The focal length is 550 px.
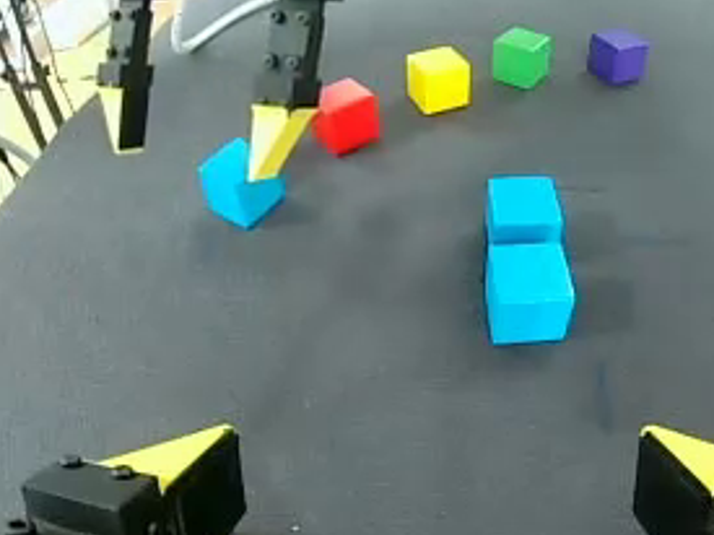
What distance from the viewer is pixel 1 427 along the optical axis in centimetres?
21.7

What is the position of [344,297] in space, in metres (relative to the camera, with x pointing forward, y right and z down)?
(0.246, -0.006, 0.013)

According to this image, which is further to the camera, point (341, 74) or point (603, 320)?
point (341, 74)

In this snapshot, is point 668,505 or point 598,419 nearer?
point 668,505

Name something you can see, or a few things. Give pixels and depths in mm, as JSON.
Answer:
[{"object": "red cube", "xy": [346, 115], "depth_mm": 302}, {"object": "green cube", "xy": [520, 55], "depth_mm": 331}, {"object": "purple cube", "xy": [619, 55], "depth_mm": 323}, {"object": "yellow cube", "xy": [440, 76], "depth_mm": 317}]

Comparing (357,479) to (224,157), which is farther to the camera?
(224,157)

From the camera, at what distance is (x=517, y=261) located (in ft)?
0.684

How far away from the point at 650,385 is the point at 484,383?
6.8cm

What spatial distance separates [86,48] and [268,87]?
9.516 feet

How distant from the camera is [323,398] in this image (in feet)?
0.700

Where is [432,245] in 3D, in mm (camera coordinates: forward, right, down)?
(260, 36, -11)

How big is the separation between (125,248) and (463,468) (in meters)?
0.210

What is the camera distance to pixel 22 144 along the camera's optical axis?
75.40 inches

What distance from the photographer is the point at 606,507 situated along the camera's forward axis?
16.6 cm

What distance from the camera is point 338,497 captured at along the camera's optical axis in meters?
0.186

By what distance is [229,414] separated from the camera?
0.700 feet

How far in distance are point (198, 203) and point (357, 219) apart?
0.094 meters

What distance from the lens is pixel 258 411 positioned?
213 millimetres
